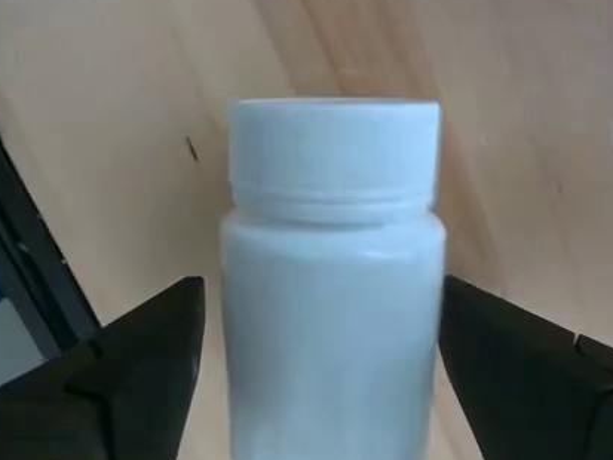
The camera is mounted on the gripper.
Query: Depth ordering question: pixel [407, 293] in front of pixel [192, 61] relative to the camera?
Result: Yes.
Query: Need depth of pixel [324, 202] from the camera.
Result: 7.1cm.
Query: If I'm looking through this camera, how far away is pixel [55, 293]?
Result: 11.6cm.
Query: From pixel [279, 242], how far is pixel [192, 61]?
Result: 4.9cm.
